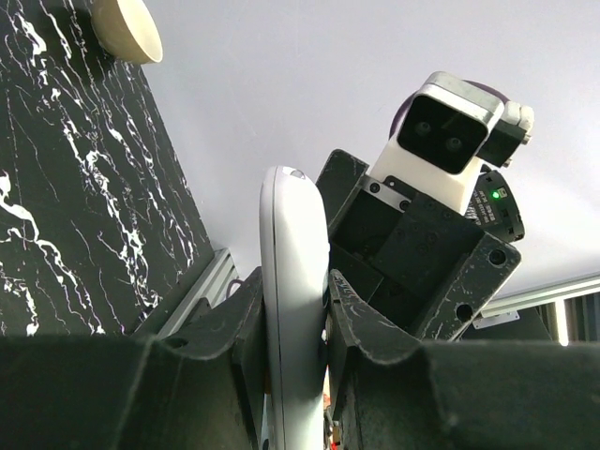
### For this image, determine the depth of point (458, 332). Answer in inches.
6.8

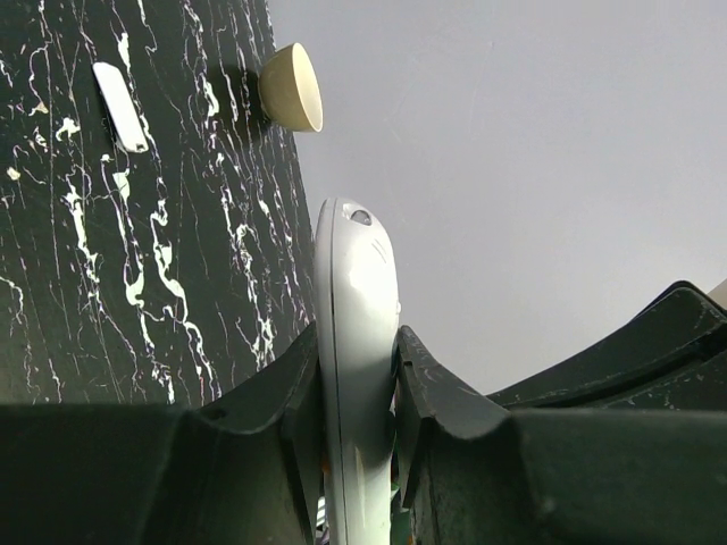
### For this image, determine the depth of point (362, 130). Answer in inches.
29.6

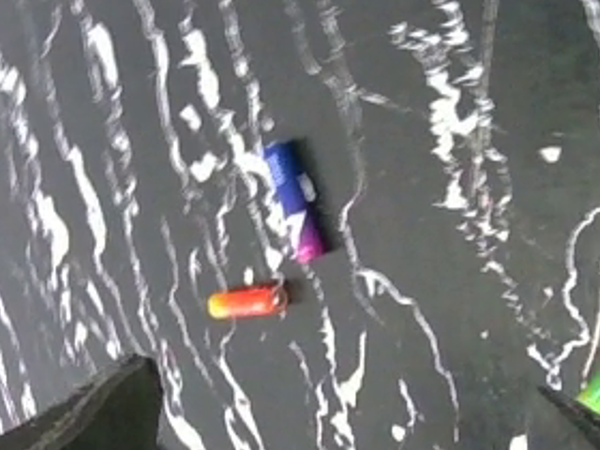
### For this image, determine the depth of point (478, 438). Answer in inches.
10.7

